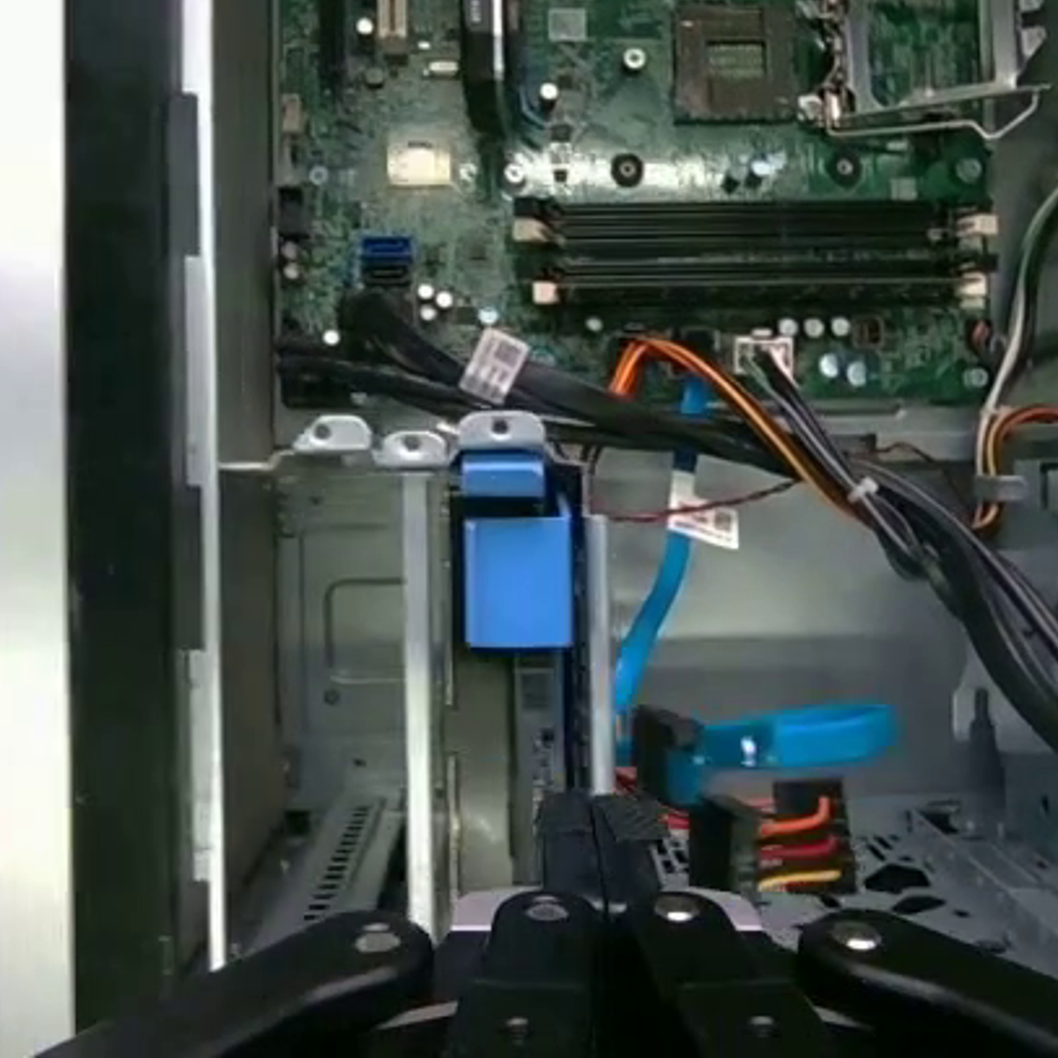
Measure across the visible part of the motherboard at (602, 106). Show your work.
True span ≈ 21.8 cm
Edges: (279, 106), (929, 106)
Span in the image = 929 − 279 = 650 px
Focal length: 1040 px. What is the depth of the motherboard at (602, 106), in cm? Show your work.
Distance = focal length × true span ÷ span in the image = 1040 × 21.8 ÷ 650 = 34.9 cm
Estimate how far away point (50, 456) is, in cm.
37.0
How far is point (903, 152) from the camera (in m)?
0.356
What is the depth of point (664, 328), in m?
0.346
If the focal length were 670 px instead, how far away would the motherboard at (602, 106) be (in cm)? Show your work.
Distance = focal length × true span ÷ span in the image = 670 × 21.8 ÷ 650 = 22.5 cm
